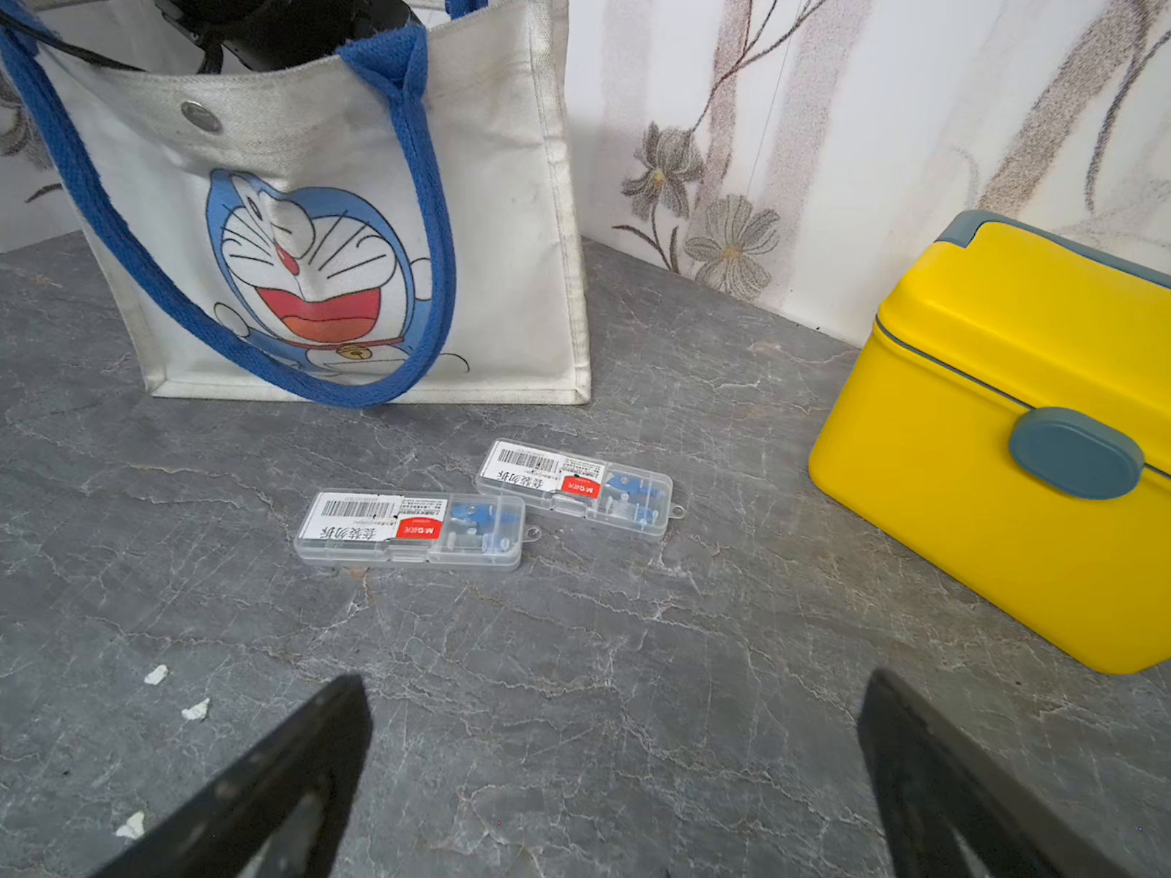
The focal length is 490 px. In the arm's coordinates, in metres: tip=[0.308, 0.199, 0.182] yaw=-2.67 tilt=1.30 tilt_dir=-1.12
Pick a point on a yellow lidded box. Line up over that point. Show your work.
Yellow lidded box: at (1071, 455)
Spot straight below the gripper: (579, 870)
Error right in the picture ≈ 0.213 m
Error up in the picture ≈ 0.123 m
Picture right, in the arm's axes = (cos(yaw), sin(yaw)) = (cos(-2.67), sin(-2.67)) = (-0.891, -0.454)
Picture up, in the arm's axes = (-sin(yaw), cos(yaw)) = (0.454, -0.891)
Move = error right × picture right + error up × picture up = 0.213 × (-0.891, -0.454) + 0.123 × (0.454, -0.891) = (-0.134, -0.206) m
New position = tip + move = (0.308, 0.199) + (-0.134, -0.206) = (0.174, -0.007) m
Distance to move = √((-0.134)² + (-0.206)²) = 0.246 m
Lined up to begin with (within 0.02 m)? 0.246 ≥ 0.02, so no
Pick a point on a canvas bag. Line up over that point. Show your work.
Canvas bag: at (500, 227)
Spot straight below the gripper: (579, 870)
Error right in the picture ≈ -0.062 m
Error up in the picture ≈ 0.250 m
Picture right, in the arm's axes = (cos(yaw), sin(yaw)) = (cos(-2.67), sin(-2.67)) = (-0.891, -0.454)
Picture up, in the arm's axes = (-sin(yaw), cos(yaw)) = (0.454, -0.891)
Move = error right × picture right + error up × picture up = -0.062 × (-0.891, -0.454) + 0.250 × (0.454, -0.891) = (0.169, -0.195) m
New position = tip + move = (0.308, 0.199) + (0.169, -0.195) = (0.477, 0.004) m
Distance to move = √(0.169² + (-0.195)²) = 0.258 m
Lined up to begin with (within 0.02 m)? 0.258 ≥ 0.02, so no
